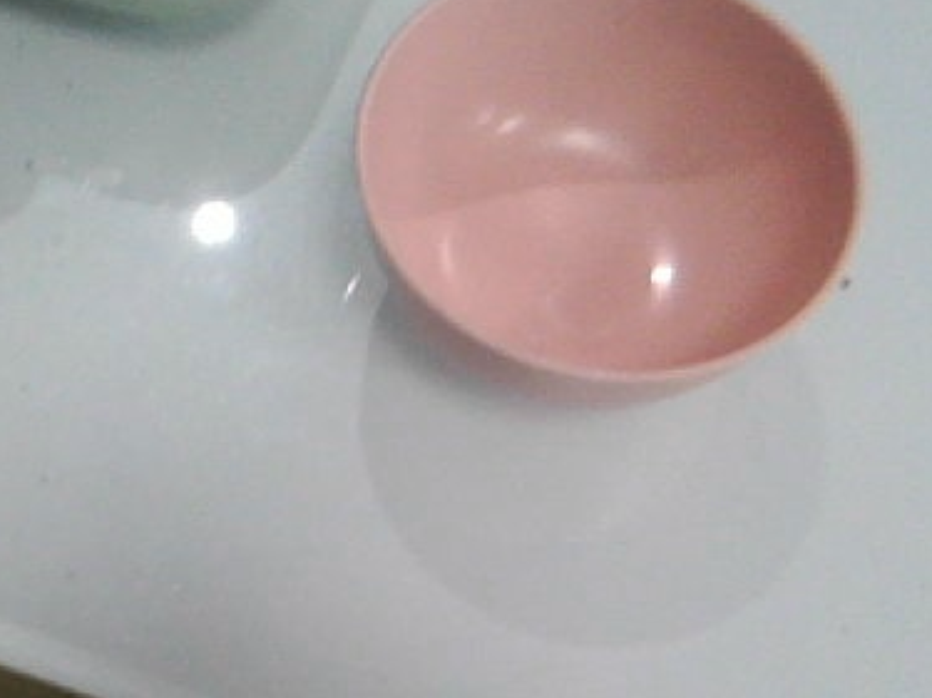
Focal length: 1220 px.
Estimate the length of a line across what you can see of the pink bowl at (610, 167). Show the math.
Real size ≈ 13.2 cm
Edges: (364, 108), (854, 230)
Apparent size = √((854 - 364)² + (230 - 108)²) = 505 px
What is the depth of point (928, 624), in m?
0.341
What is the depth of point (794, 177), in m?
0.351
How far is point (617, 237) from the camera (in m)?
0.373
